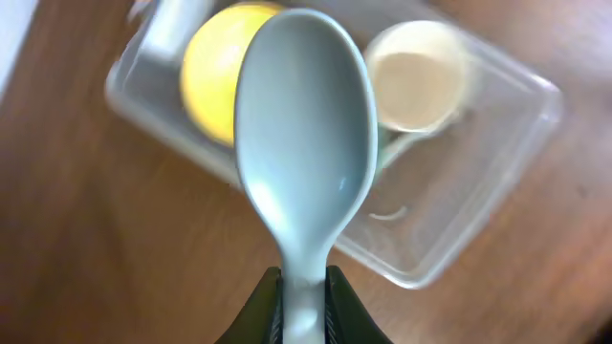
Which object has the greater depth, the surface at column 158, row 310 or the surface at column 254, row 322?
The surface at column 158, row 310.
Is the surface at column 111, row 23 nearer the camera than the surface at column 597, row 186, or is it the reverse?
Going with the surface at column 597, row 186.
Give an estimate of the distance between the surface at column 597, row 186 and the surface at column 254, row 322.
roughly 39.1 centimeters
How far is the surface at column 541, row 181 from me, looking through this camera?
Roughly 31.5 centimeters.
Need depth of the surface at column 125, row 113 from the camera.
It's roughly 36.7 centimeters from the lens.
